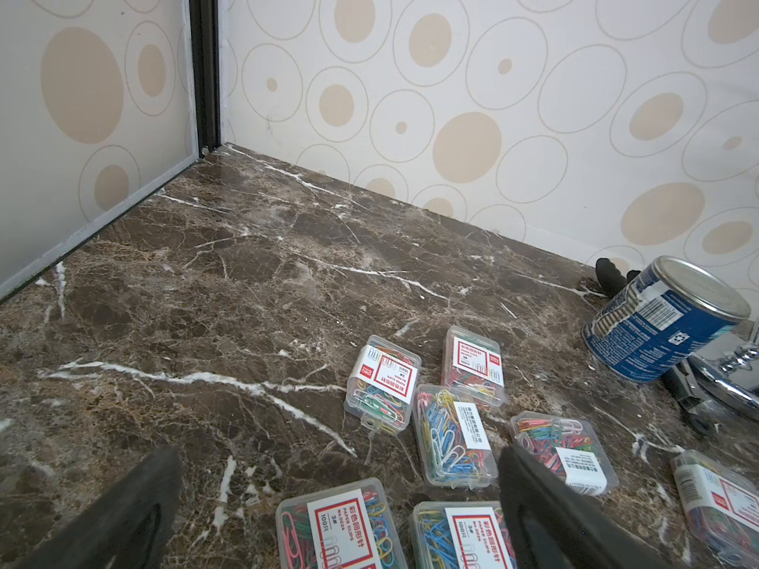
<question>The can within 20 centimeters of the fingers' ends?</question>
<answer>no</answer>
